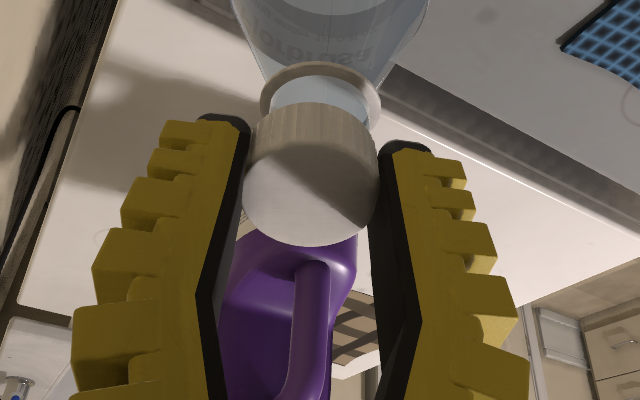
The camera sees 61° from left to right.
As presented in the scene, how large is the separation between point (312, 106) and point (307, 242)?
0.033 metres

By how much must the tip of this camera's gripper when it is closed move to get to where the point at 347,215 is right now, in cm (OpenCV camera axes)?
(0.9, 0.2, 0.5)

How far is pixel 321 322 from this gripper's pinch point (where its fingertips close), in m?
0.232

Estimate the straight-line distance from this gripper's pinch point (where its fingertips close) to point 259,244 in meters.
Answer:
0.250

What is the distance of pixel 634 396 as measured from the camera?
7.820ft

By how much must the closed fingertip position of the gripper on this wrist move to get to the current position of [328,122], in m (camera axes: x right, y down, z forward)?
(0.004, -0.018, -0.003)

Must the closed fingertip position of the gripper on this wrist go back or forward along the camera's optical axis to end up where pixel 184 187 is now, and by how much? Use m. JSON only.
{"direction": "back", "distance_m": 0.019}

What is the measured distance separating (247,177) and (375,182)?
0.029 metres

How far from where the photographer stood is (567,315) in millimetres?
2746

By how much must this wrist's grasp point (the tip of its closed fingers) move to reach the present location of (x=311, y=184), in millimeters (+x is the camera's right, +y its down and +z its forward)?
(0, -5, -1)

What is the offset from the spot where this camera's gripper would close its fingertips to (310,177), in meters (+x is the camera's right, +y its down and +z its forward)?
(0.000, -0.006, -0.002)

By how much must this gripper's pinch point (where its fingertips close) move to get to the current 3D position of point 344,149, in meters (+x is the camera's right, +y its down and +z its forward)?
(0.008, -0.012, -0.007)

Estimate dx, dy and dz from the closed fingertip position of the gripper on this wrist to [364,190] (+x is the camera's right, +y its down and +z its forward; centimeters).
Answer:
(1.2, -0.3, 0.0)

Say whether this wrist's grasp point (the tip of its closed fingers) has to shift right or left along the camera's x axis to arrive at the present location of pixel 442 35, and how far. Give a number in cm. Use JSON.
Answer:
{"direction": "right", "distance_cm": 8.2}

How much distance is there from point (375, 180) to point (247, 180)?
1.12 inches

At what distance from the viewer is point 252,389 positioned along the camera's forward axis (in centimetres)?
35.4

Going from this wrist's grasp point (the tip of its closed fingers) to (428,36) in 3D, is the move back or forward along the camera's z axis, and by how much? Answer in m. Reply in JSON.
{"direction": "forward", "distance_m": 0.229}

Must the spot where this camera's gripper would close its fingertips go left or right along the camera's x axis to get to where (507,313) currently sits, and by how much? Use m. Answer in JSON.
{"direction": "right", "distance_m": 0.034}

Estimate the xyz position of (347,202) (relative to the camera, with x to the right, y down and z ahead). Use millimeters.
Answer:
(6, 1, 125)

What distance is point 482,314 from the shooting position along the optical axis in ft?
0.302
